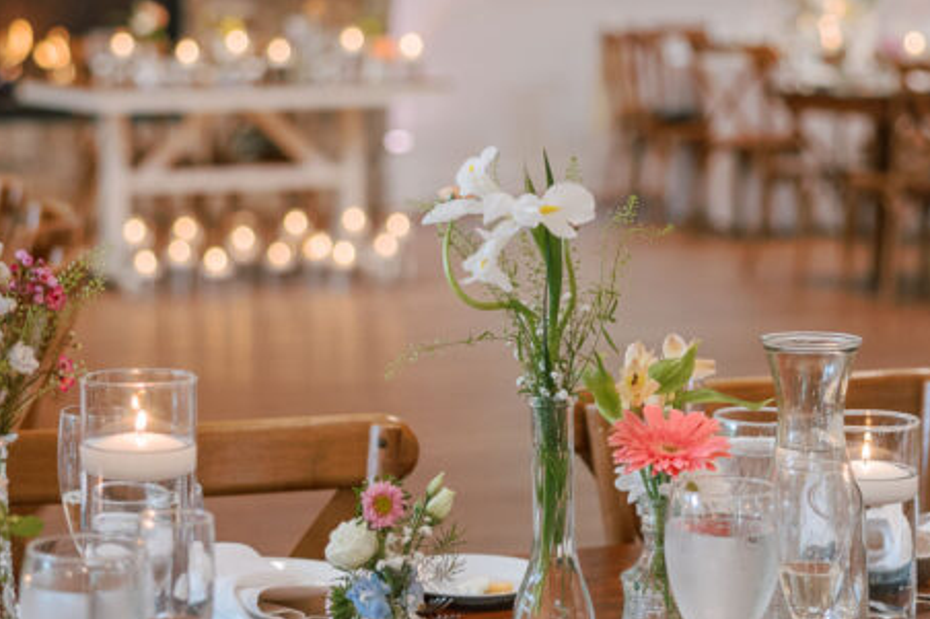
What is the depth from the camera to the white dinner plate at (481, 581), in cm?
223.8
